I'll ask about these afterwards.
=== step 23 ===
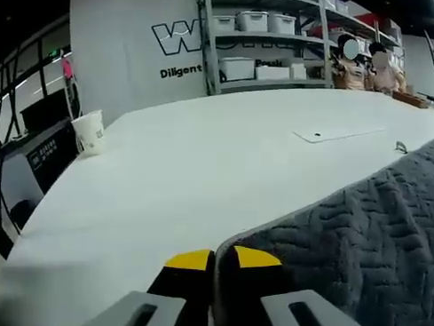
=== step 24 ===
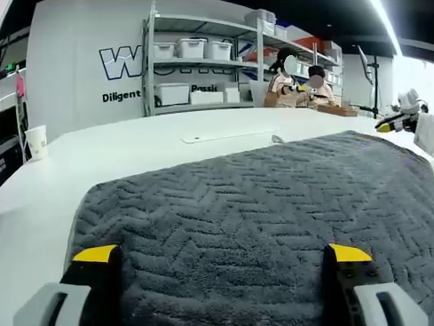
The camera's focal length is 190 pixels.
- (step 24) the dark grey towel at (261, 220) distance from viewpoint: 14.9 centimetres
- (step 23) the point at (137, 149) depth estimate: 32.7 centimetres
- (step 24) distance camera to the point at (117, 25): 176.0 centimetres
